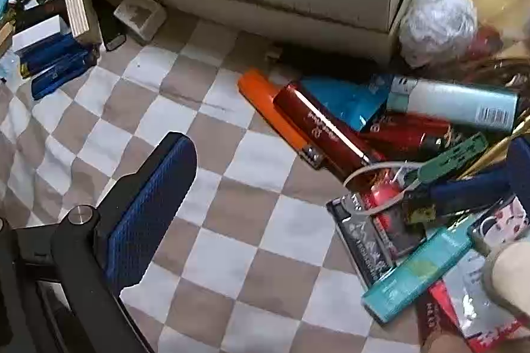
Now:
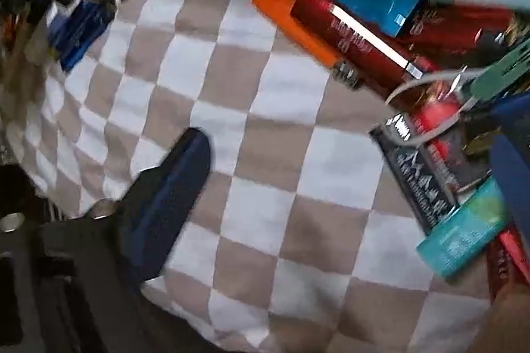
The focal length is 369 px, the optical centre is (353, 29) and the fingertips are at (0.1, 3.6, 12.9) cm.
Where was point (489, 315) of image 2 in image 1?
out of view
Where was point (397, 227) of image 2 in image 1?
[343, 282]
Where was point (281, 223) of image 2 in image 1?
[242, 271]
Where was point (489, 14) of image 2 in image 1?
[431, 123]
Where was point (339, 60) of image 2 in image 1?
[308, 145]
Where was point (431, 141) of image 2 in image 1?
[376, 215]
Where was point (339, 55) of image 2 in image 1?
[309, 140]
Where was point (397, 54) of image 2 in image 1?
[356, 146]
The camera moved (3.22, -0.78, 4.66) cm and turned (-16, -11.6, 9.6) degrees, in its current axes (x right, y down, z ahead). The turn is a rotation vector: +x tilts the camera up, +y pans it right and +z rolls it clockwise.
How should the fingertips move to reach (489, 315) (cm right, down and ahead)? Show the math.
Match in image 1: out of view, so can't triangulate
Depth by eye ≈ 12.5 cm
Right of the camera ≈ 6.4 cm
Down from the camera ≈ 13.4 cm
Offset = (right, down, depth) - fingertips = (6.4, 13.4, 12.5) - (0.1, 3.6, 12.9) = (6.3, 9.8, -0.4) cm
Between the fingers? no
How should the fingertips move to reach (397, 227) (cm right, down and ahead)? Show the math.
Match in image 1: (343, 282)
Lens distortion: too large to triangulate
Depth by eye ≈ 16.0 cm
Right of the camera ≈ 2.1 cm
Down from the camera ≈ 9.6 cm
Offset = (right, down, depth) - fingertips = (2.1, 9.6, 16.0) - (0.1, 3.6, 12.9) = (2.0, 6.0, 3.1) cm
Between the fingers? no
